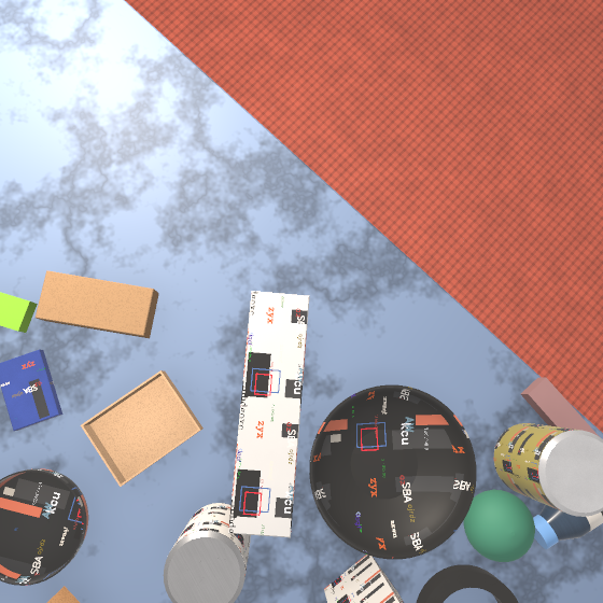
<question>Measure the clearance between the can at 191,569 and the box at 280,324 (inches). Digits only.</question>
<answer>0.4</answer>
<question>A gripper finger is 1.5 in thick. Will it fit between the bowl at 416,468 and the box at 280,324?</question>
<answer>no</answer>
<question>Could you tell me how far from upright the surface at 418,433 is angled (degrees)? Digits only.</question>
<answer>65</answer>
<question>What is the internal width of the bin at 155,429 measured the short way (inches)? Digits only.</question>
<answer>2.7</answer>
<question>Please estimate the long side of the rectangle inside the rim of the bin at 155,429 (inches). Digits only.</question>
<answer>3.6</answer>
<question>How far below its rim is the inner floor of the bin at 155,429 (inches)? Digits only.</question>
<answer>0.8</answer>
